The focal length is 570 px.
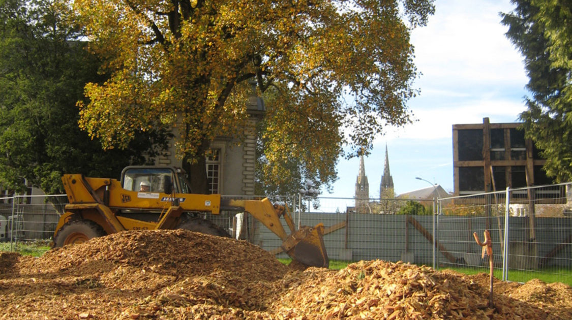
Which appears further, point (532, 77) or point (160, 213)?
point (532, 77)

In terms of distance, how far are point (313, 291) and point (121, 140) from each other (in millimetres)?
15350

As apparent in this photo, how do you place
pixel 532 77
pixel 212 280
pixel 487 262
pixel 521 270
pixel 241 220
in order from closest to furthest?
pixel 212 280 < pixel 521 270 < pixel 487 262 < pixel 241 220 < pixel 532 77

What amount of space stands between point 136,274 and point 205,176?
43.7ft

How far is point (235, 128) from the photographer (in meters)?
20.1

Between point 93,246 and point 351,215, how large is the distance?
337 inches

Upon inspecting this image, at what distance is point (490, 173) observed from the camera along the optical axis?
2725 cm

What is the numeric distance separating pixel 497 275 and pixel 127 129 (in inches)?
538

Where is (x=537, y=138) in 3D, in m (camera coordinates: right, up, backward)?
(11.19, 0.94, -25.23)

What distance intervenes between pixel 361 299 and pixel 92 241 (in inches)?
303

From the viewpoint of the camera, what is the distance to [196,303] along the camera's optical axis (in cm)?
623

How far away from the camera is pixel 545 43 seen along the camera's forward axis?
83.4 feet

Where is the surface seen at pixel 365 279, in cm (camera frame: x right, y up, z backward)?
(86, -129, -612)

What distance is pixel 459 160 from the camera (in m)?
27.5

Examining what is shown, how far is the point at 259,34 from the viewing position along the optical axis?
1953cm

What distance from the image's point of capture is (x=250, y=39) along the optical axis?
19438 mm

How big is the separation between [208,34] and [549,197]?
1224 cm

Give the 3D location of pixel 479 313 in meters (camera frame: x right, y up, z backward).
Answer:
(1.82, -1.44, -5.33)

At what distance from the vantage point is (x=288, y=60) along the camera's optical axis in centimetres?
1977

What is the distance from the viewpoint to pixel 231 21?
61.6 feet

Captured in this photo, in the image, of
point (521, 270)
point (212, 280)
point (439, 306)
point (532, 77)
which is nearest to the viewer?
point (439, 306)

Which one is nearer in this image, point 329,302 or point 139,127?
point 329,302

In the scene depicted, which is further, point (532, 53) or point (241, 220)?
point (532, 53)
